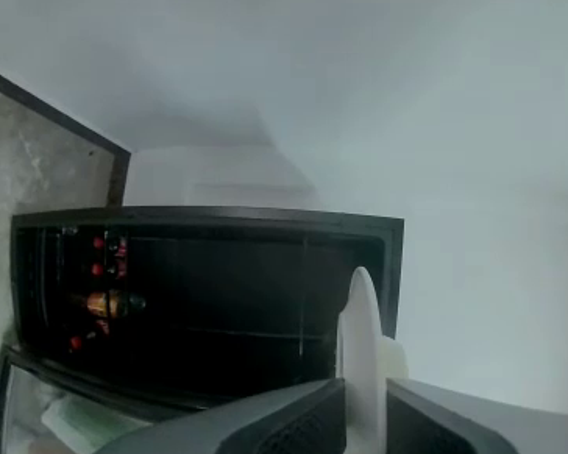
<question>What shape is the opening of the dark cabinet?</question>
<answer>It is roughly rectangular, longer from left to right in this view.</answer>
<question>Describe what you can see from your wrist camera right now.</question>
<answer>A dark, open cabinet that looks like a small fridge sits against white surfaces, with some bottles or similar items with red and amber parts at its left end. In the foreground, dark gripper fingers hold a white, thin-edged object that looks like a plate. A patch of grey, concrete-like surface shows at the left edge.</answer>
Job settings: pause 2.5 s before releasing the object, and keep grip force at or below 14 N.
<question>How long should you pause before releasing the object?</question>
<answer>2.5 s</answer>
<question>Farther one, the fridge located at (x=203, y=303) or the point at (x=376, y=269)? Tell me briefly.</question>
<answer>My answer is the fridge located at (x=203, y=303).</answer>
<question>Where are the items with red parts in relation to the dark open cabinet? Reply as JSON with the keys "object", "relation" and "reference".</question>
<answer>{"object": "items with red parts", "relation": "in", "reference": "dark open cabinet"}</answer>
